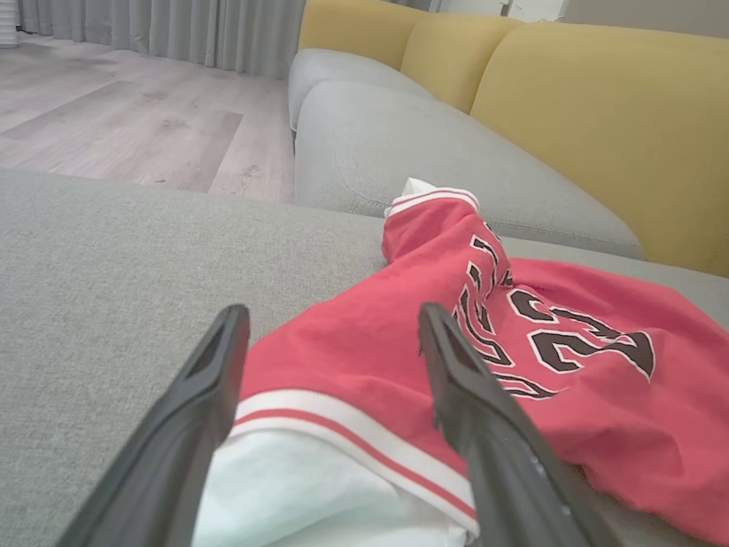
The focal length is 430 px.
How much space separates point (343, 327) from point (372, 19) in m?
2.767

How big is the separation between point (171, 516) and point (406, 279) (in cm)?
18.4

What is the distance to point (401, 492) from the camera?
171 millimetres

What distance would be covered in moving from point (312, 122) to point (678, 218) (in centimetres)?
83.8

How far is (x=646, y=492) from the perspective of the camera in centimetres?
20.4

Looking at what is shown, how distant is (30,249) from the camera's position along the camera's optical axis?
27.1 centimetres

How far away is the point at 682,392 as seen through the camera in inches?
10.42

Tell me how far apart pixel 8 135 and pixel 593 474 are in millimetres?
1805

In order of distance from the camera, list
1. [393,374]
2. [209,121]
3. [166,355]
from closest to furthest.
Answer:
[393,374], [166,355], [209,121]

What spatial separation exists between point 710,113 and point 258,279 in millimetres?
823

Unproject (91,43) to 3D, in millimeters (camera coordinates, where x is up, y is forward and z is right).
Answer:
(1716, 3050, -2027)

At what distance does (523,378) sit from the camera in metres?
0.243

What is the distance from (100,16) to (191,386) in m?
4.003

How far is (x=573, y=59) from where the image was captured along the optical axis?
1.111 metres

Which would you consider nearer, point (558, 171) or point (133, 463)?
point (133, 463)

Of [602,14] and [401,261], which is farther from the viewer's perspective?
[602,14]

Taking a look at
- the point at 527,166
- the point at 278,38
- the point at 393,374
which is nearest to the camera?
the point at 393,374

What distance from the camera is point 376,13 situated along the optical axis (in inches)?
98.84

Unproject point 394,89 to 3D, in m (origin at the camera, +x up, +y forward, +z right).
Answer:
(0.635, 1.519, 0.103)

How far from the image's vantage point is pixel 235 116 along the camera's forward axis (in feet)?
7.018

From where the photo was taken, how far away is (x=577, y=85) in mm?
1077

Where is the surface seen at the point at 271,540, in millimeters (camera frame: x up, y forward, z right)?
(-99, 155, -34)
